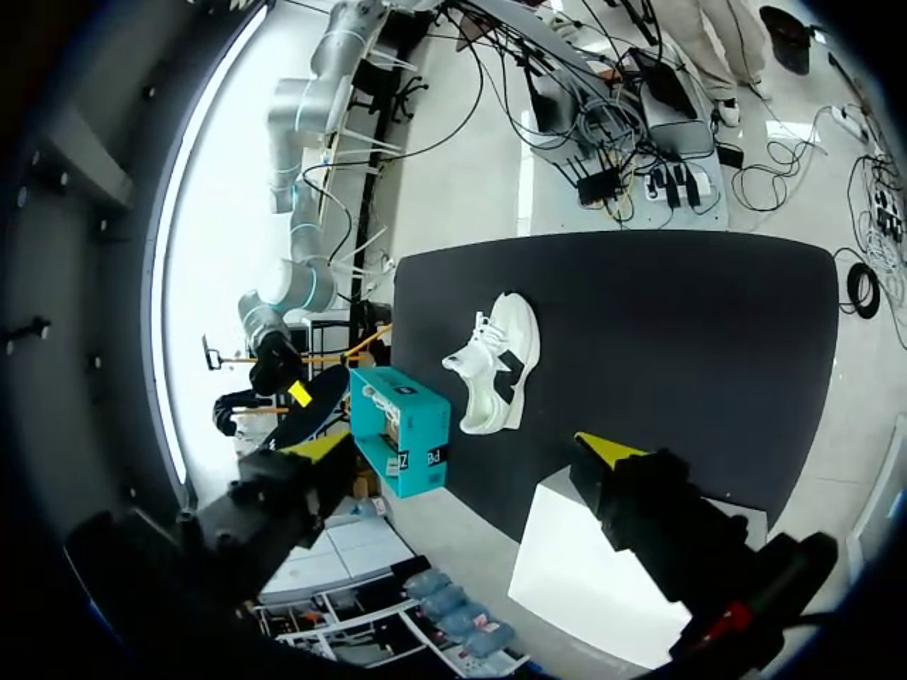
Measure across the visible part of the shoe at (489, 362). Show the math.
True size ≈ 28.4 cm
Edge pixels: (469, 434), (510, 293)
Size in pixels = √((510 − 469)² + (434 − 293)²) = 147 px
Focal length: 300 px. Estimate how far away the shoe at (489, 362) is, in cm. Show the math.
Depth = focal length × true size / size in pixels = 300 × 28.4 / 147 = 58.0 cm
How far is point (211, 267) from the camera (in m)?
2.374
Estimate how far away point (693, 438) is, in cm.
32.6
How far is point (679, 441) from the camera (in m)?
0.344
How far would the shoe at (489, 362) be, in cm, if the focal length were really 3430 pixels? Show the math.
Depth = focal length × true size / size in pixels = 3430 × 28.4 / 147 = 662.7 cm
